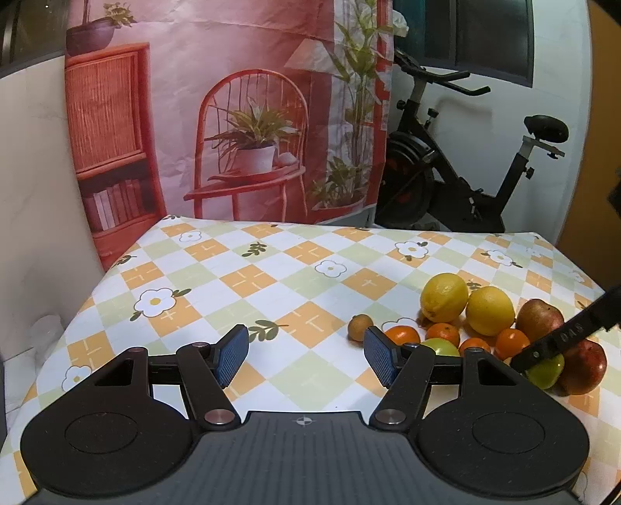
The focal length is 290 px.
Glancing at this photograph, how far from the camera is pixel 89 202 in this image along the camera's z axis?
1.824 ft

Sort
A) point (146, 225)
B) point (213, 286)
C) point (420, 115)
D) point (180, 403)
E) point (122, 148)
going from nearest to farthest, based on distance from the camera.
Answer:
1. point (180, 403)
2. point (213, 286)
3. point (122, 148)
4. point (146, 225)
5. point (420, 115)

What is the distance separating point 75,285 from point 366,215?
1.33 meters

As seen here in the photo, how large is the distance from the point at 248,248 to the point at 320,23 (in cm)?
87.4

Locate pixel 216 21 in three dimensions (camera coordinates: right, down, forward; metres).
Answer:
(-0.238, -0.648, 0.549)

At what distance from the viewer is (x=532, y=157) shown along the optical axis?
1041 millimetres

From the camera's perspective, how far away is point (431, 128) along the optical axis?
141.4cm

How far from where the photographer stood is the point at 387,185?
4.698 feet

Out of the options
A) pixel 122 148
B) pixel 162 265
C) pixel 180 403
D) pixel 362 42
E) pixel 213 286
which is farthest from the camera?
pixel 362 42

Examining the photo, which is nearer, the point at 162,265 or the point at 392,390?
the point at 392,390

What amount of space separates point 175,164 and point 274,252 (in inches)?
18.10

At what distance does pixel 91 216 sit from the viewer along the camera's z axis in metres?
0.57

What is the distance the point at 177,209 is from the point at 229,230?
349 millimetres

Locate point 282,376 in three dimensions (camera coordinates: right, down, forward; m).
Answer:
(-0.021, 0.104, 0.253)

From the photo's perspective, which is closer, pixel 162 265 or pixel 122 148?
pixel 162 265

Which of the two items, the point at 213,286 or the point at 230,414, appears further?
the point at 213,286

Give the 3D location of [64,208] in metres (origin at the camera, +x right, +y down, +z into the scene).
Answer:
(-0.794, -0.179, 0.702)

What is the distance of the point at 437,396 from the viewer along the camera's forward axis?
213 millimetres

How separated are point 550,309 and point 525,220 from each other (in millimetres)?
1306

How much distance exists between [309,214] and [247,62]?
0.63 metres

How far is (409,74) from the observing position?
0.99m

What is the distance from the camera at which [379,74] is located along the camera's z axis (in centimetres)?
104.8

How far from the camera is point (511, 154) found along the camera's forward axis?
1112 millimetres
